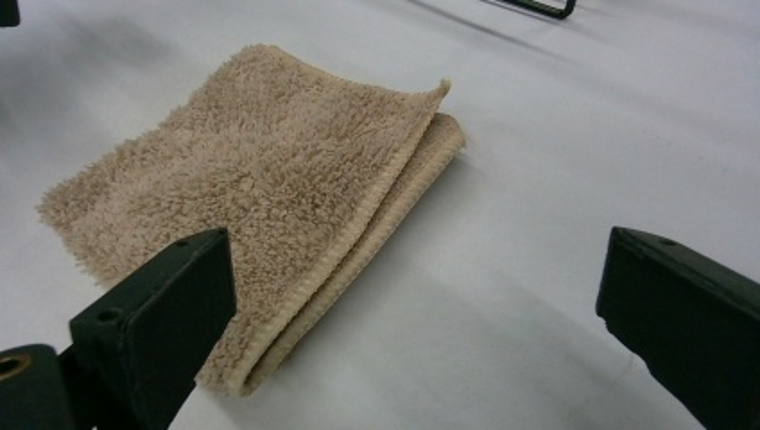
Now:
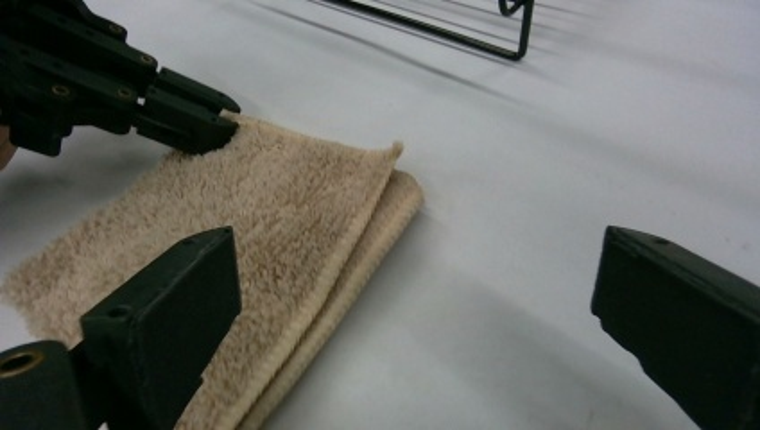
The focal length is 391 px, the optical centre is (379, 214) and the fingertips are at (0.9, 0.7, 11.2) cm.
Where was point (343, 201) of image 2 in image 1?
[385, 137]
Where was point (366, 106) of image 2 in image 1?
[406, 57]
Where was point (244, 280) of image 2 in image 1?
[282, 208]
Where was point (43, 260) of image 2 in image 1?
[80, 185]
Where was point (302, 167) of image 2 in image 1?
[343, 105]
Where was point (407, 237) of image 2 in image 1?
[448, 174]
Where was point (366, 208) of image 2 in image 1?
[409, 144]
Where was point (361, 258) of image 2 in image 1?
[401, 192]
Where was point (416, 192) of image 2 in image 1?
[458, 134]
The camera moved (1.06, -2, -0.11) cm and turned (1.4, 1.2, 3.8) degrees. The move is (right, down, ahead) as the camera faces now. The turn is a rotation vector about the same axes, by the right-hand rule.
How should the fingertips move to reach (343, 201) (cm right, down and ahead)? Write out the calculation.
Same point in image 1: (385, 137)
Lens distortion: small
Corrected for the turn = (385, 137) rotated by (-1.4, -1.2, -3.8) degrees = (372, 147)
Disparity in y = 147 - 201 = -54 px
Pixels from centre = 147 - 214 = -67 px
Depth = (focal length · move down - pixels from centre · move ahead) / disparity = (391 · (-2) - (-67) · (-0.11)) / (-54) = (-782 - 7.37) / (-54) = -789.37 / (-54) = 14.6 cm
Right of the camera = (x - centre x) · depth / focal length = (343 - 379) · 14.6 / 391 = -1.3 cm
Down from the camera = (y - centre y) · depth / focal length = (201 - 214) · 14.6 / 391 = -0.5 cm
Offset = (right, down, depth) - fingertips = (-1.3, -0.5, 14.6) - (0.9, 0.7, 11.2) = (-2.2, -1.2, 3.4) cm
Between the fingers? no
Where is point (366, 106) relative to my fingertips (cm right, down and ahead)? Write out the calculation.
Same point in image 1: (406, 57)
Lens distortion: small
Corrected for the turn = (406, 57) rotated by (-1.4, -1.2, -3.8) degrees = (388, 67)
Disparity in y = 67 - 106 = -39 px
Pixels from centre = 67 - 214 = -147 px
Depth = (focal length · move down - pixels from centre · move ahead) / disparity = (391 · (-2) - (-147) · (-0.11)) / (-39) = (-782 - 16.17) / (-39) = -798.17 / (-39) = 20.5 cm
Right of the camera = (x - centre x) · depth / focal length = (366 - 379) · 20.5 / 391 = -0.7 cm
Down from the camera = (y - centre y) · depth / focal length = (106 - 214) · 20.5 / 391 = -5.7 cm
Offset = (right, down, depth) - fingertips = (-0.7, -5.7, 20.5) - (0.9, 0.7, 11.2) = (-1.6, -6.4, 9.3) cm
Between the fingers? no
